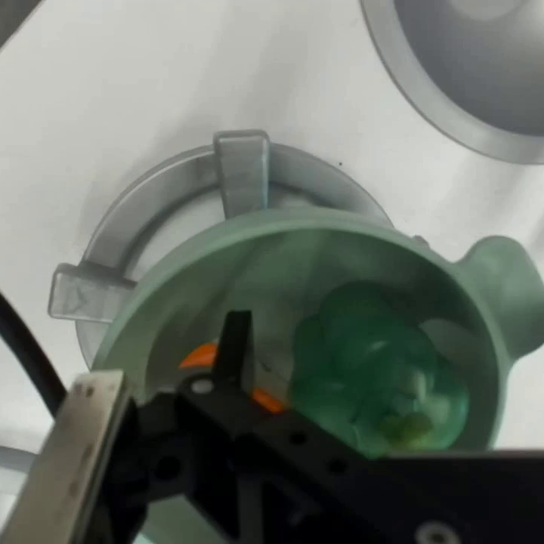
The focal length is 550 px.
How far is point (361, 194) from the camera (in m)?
0.20
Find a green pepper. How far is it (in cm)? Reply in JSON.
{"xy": [360, 363], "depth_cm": 14.9}
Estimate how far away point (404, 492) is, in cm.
7.6
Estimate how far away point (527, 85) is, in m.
0.21
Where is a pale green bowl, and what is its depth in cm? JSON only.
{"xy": [307, 219], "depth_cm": 13.3}
